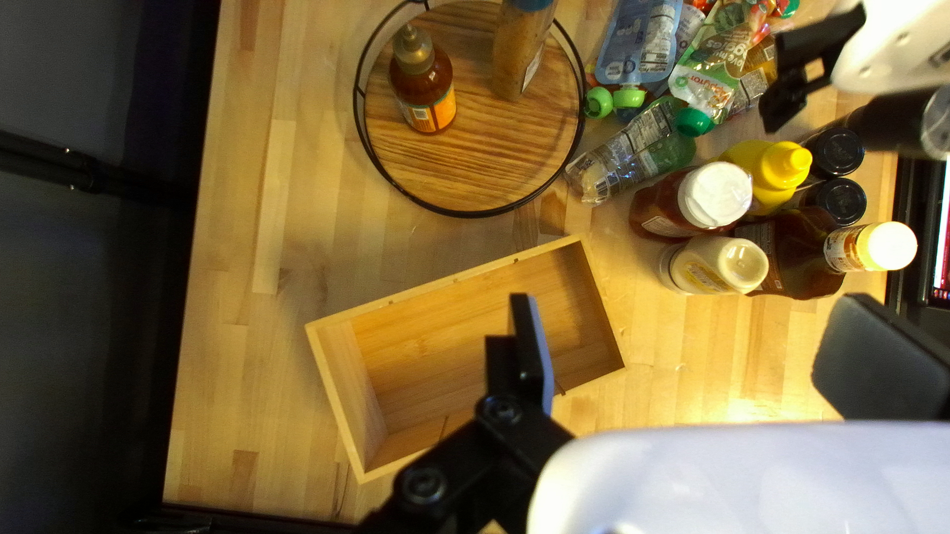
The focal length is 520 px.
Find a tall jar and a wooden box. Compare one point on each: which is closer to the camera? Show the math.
Tall jar: pixel (519, 44), depth ≈ 42.1 cm
Wooden box: pixel (465, 327), depth ≈ 56.4 cm
Comparison: 42.1 < 56.4
Closer: tall jar
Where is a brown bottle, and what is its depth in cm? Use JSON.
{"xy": [796, 253], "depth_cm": 44.8}
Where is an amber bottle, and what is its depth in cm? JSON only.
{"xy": [424, 85], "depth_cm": 43.4}
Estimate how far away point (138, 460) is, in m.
0.742
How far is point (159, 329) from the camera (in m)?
0.763
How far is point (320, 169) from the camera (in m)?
0.579
